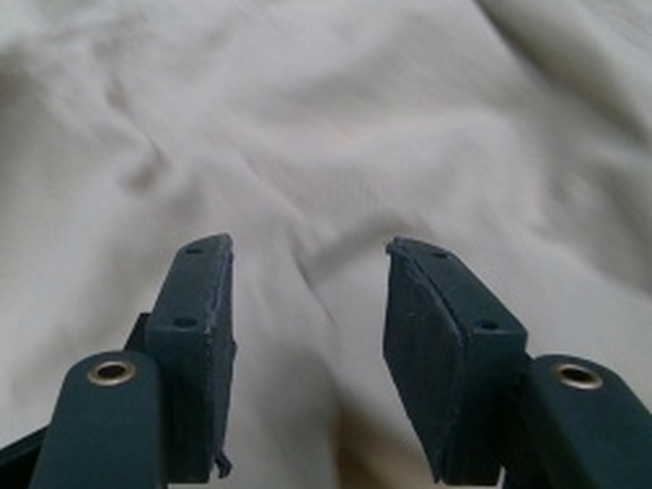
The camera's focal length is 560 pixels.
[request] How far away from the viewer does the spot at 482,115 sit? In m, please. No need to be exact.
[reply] Around 0.24 m.
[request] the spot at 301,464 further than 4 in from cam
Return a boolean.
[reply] true
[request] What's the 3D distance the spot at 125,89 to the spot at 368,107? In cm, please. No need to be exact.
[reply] Looks like 10 cm.
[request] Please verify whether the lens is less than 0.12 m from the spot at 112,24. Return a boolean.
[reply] false
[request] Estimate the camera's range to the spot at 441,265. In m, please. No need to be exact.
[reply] Looks like 0.10 m.
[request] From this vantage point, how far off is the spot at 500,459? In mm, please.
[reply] Somewhere near 79 mm.
